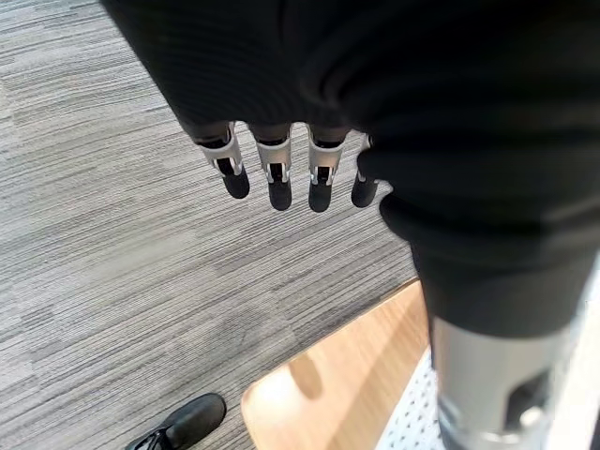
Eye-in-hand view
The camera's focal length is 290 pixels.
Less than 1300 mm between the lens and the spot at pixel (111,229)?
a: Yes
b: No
a
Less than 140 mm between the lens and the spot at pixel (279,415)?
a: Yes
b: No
b
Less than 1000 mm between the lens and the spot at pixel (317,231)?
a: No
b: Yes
b
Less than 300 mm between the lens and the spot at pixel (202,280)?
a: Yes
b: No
b
